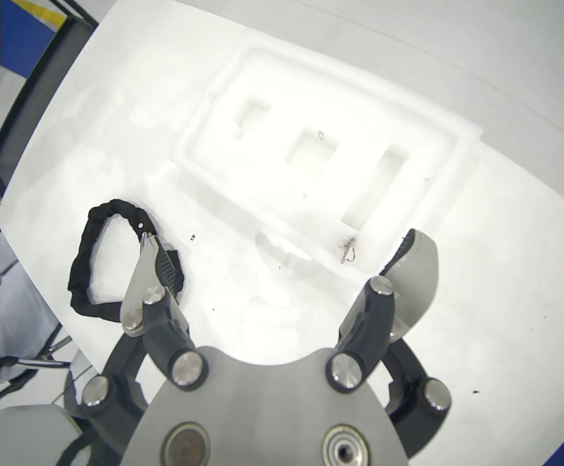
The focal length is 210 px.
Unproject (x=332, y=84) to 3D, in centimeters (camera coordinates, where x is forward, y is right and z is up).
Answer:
(23.8, 6.6, 16.2)

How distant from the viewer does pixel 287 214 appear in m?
0.25

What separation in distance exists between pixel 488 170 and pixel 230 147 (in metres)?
0.31

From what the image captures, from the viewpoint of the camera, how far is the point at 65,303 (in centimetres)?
35.5

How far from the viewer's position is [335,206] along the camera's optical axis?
9.35 inches

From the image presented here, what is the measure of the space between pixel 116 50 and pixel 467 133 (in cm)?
58.3

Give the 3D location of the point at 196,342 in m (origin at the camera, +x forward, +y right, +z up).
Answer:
(0.297, -0.114, -0.170)

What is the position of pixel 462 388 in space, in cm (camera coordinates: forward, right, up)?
(21.8, 21.7, -19.0)

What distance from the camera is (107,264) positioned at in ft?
1.11

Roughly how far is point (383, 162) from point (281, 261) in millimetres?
169

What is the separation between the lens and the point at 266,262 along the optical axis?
0.28m

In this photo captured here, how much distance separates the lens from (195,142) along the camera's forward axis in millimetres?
282

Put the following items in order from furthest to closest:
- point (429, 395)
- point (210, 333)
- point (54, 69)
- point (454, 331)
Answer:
point (54, 69)
point (210, 333)
point (454, 331)
point (429, 395)

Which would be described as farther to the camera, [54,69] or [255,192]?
[54,69]

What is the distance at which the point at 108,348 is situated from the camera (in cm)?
33.0

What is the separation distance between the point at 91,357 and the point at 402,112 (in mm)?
582

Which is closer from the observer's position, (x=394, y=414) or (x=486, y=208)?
(x=394, y=414)

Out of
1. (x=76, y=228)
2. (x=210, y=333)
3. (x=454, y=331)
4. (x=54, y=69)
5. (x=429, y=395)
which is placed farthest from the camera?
(x=54, y=69)

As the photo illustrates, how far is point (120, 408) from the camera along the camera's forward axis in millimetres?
61

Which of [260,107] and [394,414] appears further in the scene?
[260,107]

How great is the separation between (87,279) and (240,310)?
271 millimetres

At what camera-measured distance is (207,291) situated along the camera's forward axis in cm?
29.8

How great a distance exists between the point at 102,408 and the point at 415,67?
0.62 meters
